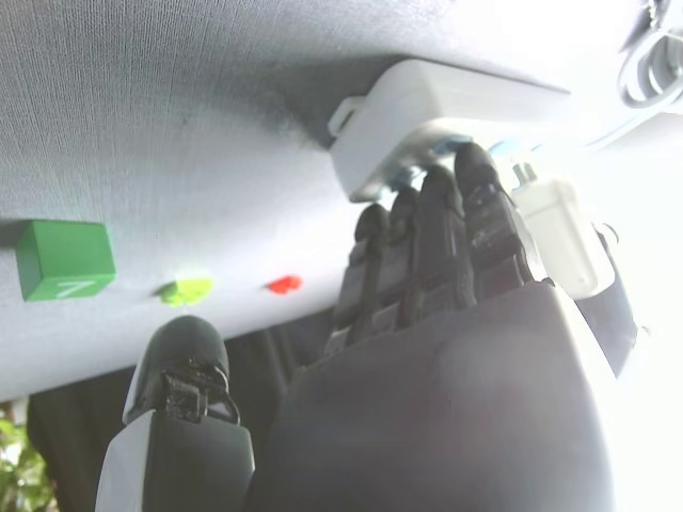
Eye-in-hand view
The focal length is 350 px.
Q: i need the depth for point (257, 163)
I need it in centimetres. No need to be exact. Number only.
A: 18
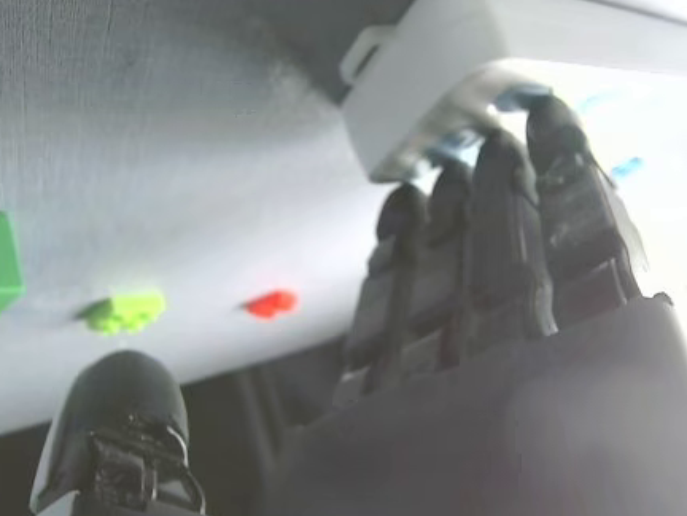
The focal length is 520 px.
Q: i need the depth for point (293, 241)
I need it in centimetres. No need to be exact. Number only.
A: 35
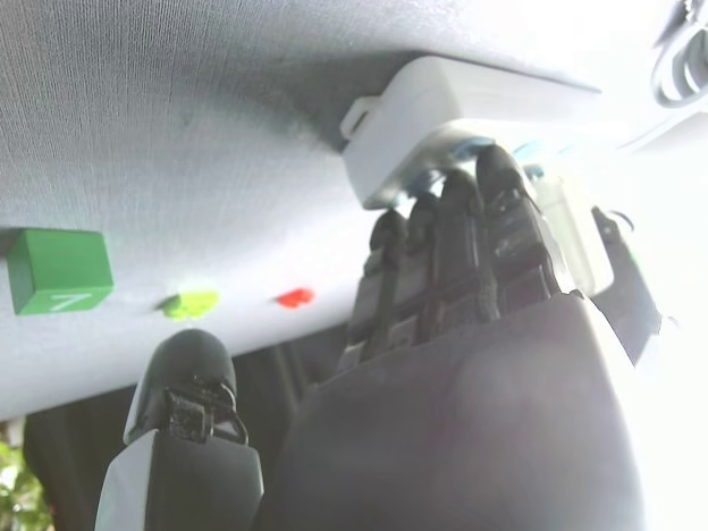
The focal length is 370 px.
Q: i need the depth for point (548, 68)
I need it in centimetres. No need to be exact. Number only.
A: 19
